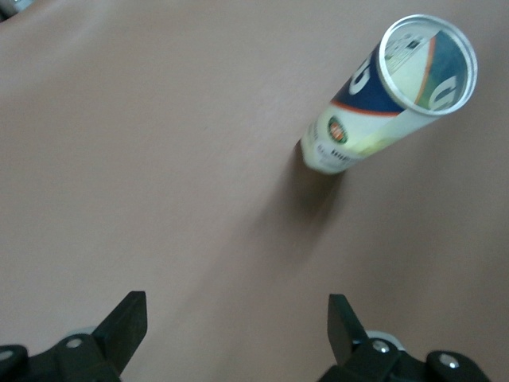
Checking alignment with the can at (417, 77): does the arm go left or right? Answer: Right.
How much does the wrist need to advance for the fingertips to be even with the can at (417, 77)? Answer: 0.122 m.
